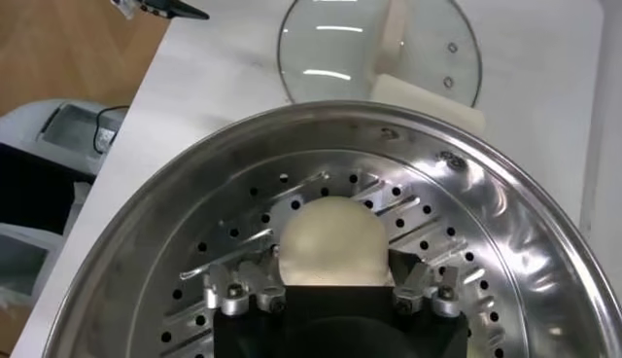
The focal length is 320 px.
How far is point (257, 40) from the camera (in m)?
0.439
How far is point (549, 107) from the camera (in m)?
0.452
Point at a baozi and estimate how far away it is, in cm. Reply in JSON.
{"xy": [332, 236], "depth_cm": 19.9}
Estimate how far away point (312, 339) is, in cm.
12.5
